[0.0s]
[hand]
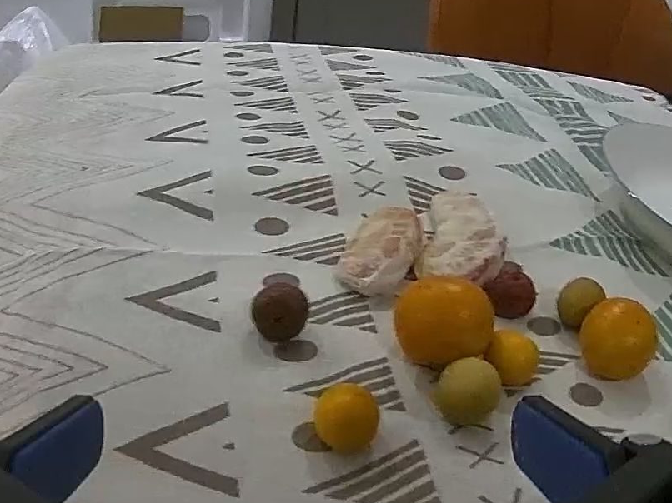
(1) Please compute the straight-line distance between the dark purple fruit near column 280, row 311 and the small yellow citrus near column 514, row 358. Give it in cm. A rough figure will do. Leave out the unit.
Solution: 10
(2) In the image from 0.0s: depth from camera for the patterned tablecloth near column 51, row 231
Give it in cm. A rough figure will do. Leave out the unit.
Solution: 31
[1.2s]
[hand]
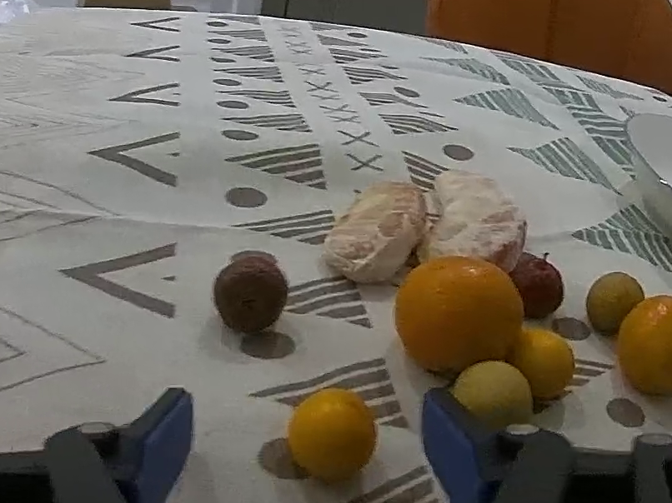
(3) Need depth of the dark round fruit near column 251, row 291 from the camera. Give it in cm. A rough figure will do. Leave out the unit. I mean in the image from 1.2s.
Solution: 20
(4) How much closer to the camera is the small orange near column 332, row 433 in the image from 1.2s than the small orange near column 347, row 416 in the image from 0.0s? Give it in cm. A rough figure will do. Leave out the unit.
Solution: 6
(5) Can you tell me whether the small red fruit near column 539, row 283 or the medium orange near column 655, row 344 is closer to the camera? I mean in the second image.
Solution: medium orange
